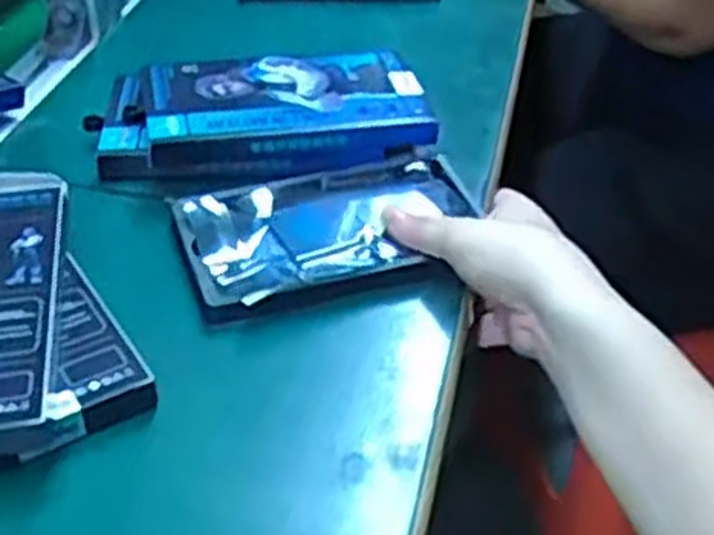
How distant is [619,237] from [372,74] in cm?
30.1

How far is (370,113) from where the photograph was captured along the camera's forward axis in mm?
570

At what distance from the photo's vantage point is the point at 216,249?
20.24 inches

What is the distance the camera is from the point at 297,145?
1.841 ft

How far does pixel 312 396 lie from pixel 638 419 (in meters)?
0.14

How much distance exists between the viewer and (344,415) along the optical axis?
1.421ft

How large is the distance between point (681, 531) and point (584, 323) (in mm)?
99

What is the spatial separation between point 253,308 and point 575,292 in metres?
0.15

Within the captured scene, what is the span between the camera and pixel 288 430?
43.0cm

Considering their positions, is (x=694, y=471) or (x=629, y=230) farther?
(x=629, y=230)

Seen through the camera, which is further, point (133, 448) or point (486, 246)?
point (486, 246)

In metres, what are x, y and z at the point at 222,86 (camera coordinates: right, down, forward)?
(-0.080, -0.108, 0.590)

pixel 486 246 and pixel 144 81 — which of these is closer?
pixel 486 246

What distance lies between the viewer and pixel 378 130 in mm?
565

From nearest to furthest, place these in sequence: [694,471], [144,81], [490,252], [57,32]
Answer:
1. [694,471]
2. [490,252]
3. [144,81]
4. [57,32]

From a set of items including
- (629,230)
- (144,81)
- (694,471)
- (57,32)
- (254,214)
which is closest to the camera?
(694,471)

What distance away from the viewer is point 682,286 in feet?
2.80

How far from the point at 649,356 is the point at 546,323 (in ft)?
0.16

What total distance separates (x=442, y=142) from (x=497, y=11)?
256 mm

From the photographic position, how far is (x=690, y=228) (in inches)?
31.20

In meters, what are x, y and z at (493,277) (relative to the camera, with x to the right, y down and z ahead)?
(0.066, 0.005, 0.473)

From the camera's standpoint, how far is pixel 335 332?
1.553 feet

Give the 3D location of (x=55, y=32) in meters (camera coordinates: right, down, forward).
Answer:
(-0.214, -0.167, 0.706)
